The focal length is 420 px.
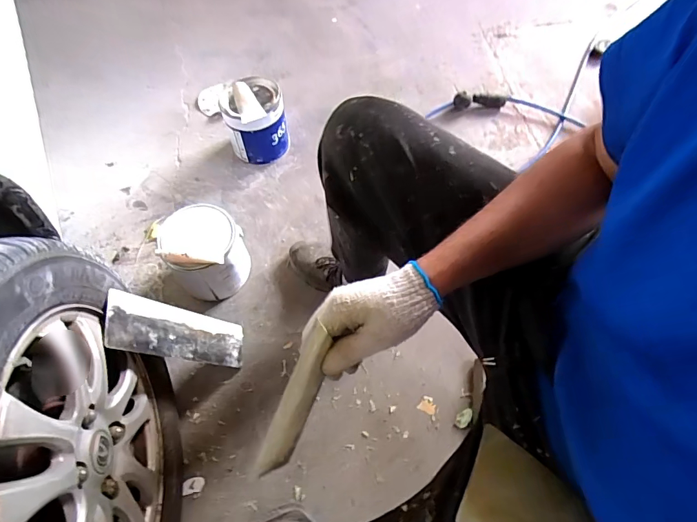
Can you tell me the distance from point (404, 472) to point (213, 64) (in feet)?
4.395

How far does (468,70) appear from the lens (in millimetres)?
1304

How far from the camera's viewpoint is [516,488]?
361mm

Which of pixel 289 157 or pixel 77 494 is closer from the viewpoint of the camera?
pixel 77 494

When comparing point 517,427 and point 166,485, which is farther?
point 166,485

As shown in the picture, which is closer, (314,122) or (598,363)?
(598,363)

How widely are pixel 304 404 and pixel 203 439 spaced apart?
49.6cm

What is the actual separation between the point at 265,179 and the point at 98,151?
0.538 meters

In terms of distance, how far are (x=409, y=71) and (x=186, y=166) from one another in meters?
0.715

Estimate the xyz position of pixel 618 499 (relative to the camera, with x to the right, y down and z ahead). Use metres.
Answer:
(0.154, 0.137, 0.241)

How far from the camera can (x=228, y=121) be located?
1031 mm

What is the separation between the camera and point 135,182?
3.655 feet

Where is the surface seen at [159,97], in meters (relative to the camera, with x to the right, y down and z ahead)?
(-0.604, -0.519, 1.342)

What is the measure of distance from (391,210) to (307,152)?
72.8 cm

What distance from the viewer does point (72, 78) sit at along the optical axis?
4.542 feet

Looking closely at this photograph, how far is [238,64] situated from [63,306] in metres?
1.173

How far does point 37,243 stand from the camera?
488 mm

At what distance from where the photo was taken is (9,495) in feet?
1.181

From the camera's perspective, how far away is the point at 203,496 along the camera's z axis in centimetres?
72.0

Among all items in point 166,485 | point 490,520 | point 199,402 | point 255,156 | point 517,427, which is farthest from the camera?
point 255,156

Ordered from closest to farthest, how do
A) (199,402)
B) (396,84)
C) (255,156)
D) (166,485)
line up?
(166,485) < (199,402) < (255,156) < (396,84)

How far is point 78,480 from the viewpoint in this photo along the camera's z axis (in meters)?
0.457

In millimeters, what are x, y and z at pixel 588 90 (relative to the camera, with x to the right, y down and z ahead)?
(688, -489, 1263)
